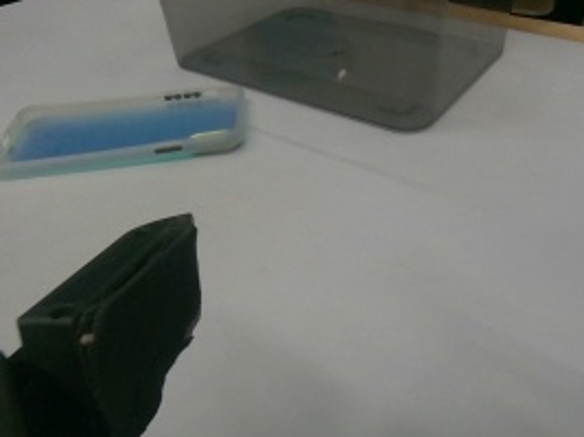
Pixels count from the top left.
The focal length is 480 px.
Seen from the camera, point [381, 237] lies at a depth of 22.5 cm.
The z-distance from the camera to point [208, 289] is 21.4 cm.
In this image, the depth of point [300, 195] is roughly 25.5 cm.
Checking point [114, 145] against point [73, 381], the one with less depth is point [73, 381].
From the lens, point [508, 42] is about 37.3 cm away.
